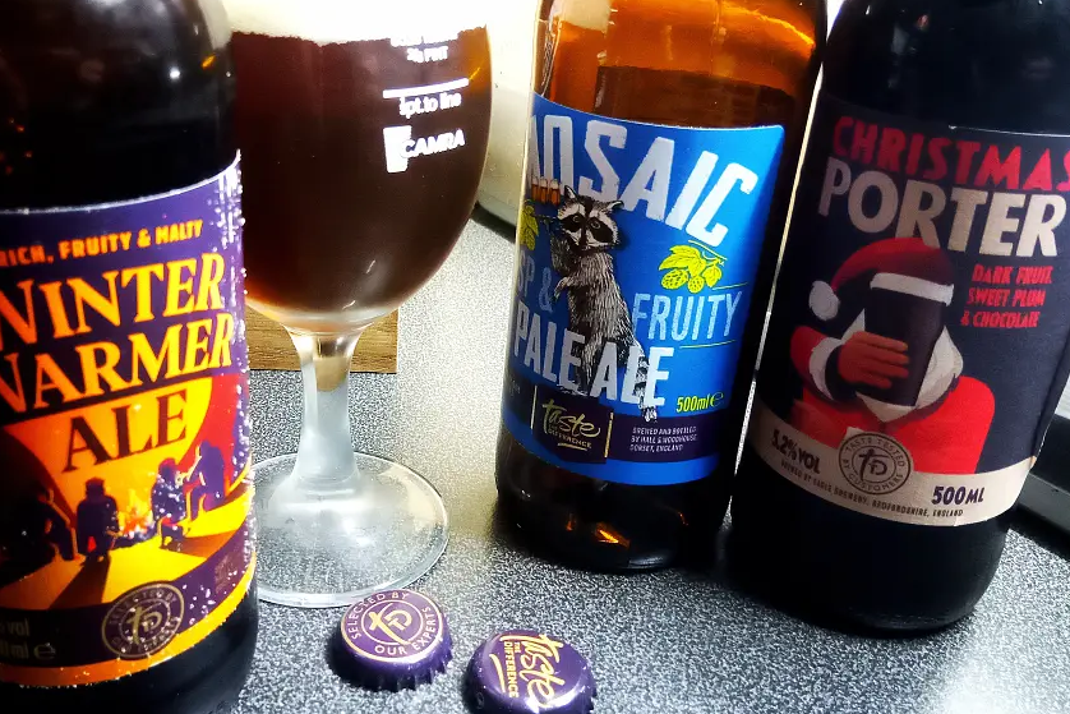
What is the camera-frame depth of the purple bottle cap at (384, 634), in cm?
26.3
